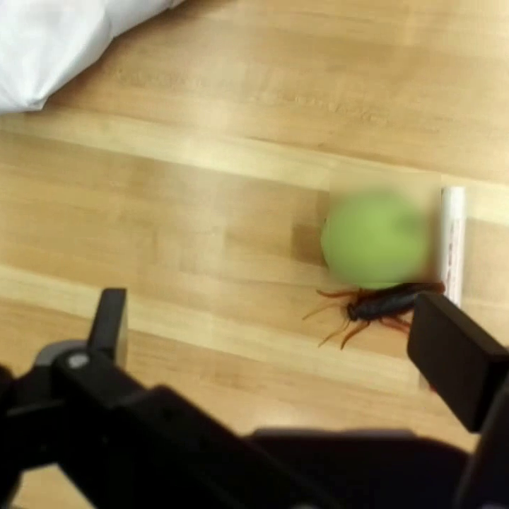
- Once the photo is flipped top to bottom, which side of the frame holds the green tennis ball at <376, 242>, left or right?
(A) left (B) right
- (B)
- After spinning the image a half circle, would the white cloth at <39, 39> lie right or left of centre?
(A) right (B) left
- (A)
